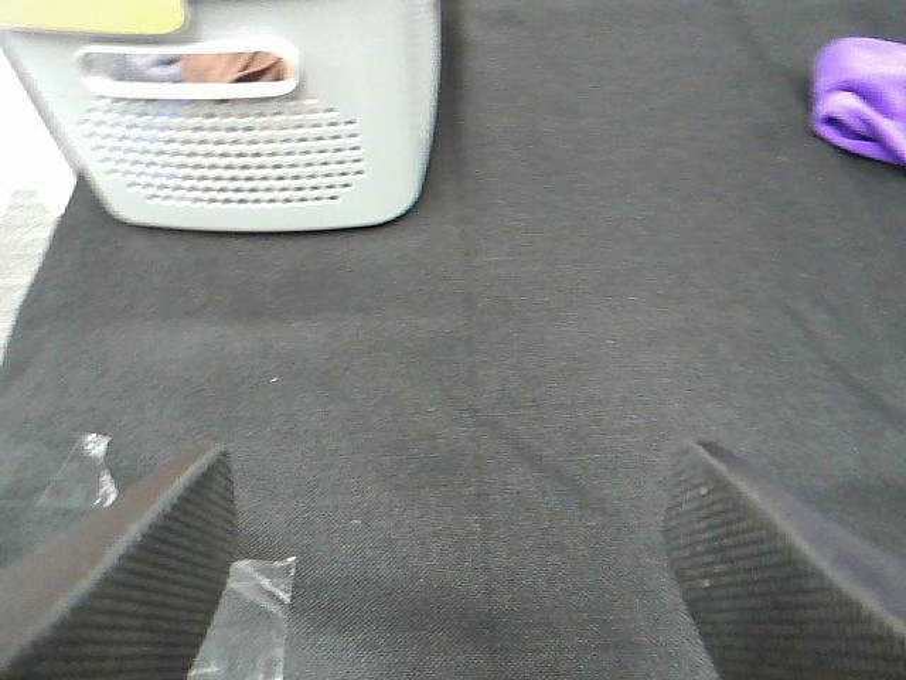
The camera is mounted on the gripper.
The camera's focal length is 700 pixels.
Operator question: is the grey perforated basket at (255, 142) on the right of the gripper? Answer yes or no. No
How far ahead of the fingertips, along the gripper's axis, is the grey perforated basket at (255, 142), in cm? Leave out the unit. 34.8
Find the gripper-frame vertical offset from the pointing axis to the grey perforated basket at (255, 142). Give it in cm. up 1.4
